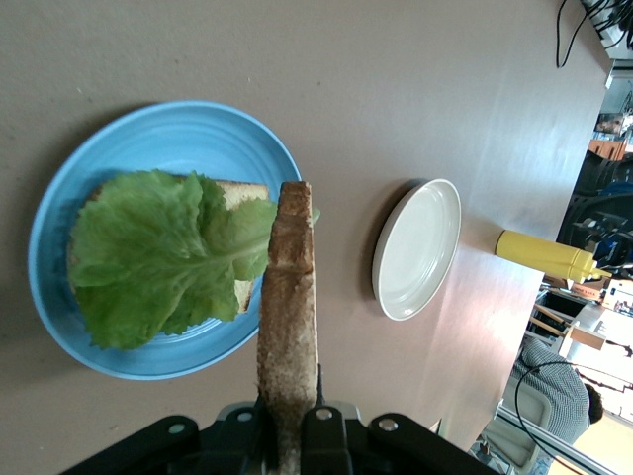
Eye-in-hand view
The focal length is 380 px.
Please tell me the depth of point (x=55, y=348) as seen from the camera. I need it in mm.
245 mm
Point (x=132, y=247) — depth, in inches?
9.0 in
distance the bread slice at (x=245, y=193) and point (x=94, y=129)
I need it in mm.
106 mm
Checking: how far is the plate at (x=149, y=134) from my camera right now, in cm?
23.7 cm
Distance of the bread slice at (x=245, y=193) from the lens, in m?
0.292 m
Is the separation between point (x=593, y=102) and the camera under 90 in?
Yes
